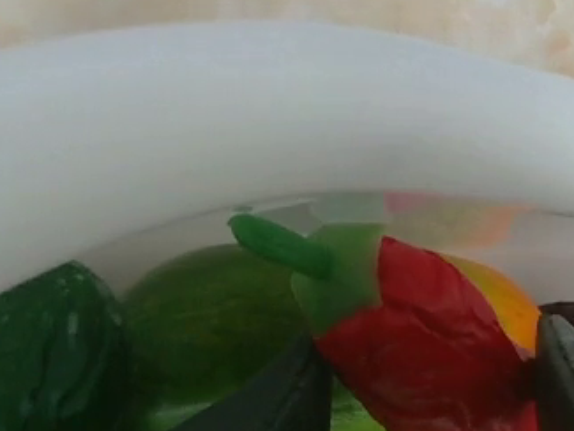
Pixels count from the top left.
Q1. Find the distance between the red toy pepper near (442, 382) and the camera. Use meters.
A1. 0.125 m

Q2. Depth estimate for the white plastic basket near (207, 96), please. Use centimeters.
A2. 8.8 cm

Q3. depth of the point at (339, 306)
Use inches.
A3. 4.8 in

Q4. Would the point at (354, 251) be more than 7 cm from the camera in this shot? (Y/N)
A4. Y

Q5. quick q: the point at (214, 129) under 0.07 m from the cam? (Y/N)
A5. N

